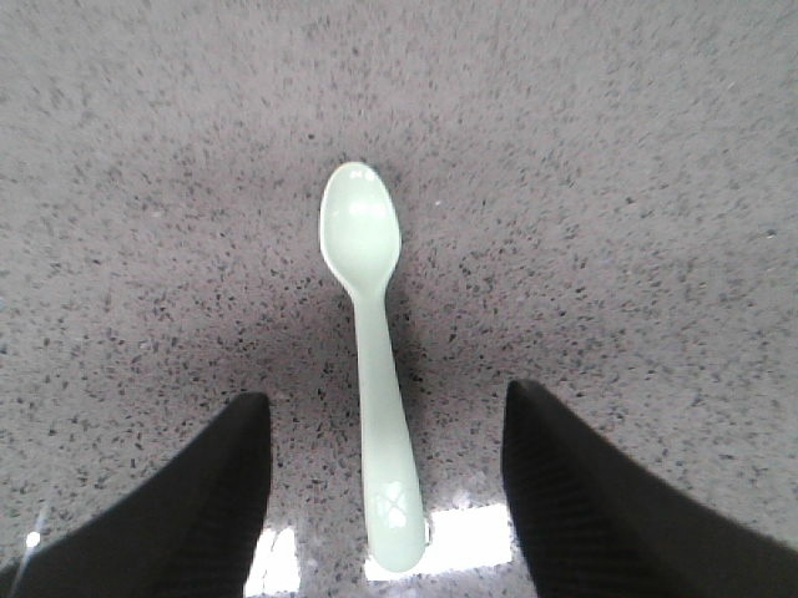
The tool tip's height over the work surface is 132mm.
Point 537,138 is 0mm above the work surface.
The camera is 256mm above the work surface.
